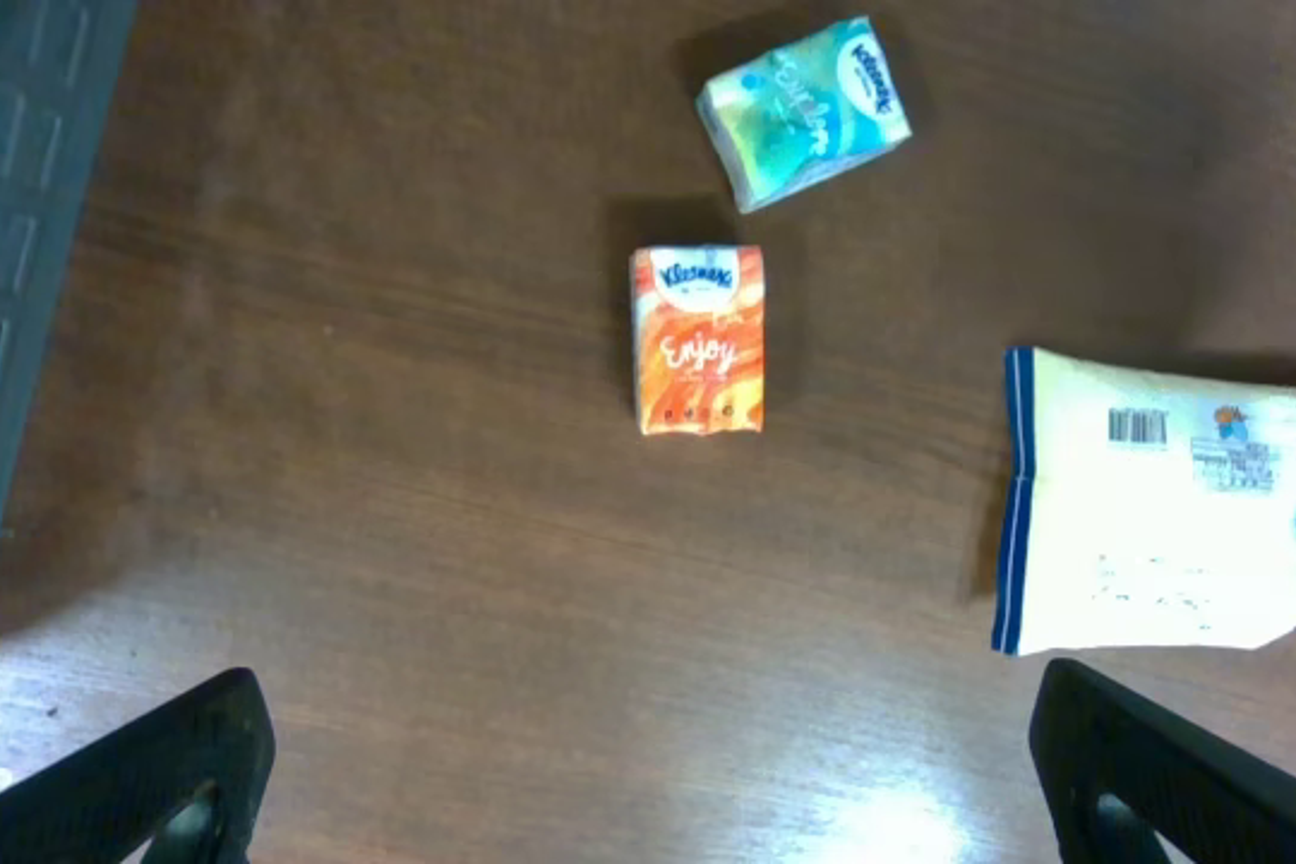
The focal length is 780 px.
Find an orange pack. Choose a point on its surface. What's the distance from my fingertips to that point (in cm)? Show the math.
Where the fingertips would meet: at (651, 708), depth ≈ 9.5 cm
Orange pack: at (699, 291), depth ≈ 30.8 cm
Forward = object depth - fingertip depth = 30.8 - 9.5 = 21.3 cm
Right of the fingertips ≈ 1.7 cm
Down from the fingertips ≈ -8.9 cm
Distance = sqrt(forward^2 + right^2 + down^2) = sqrt(21.3^2 + 1.7^2 + (-8.9)^2) = 23.1 cm
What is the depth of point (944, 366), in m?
0.354
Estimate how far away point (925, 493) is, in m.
0.358
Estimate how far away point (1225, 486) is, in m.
0.360
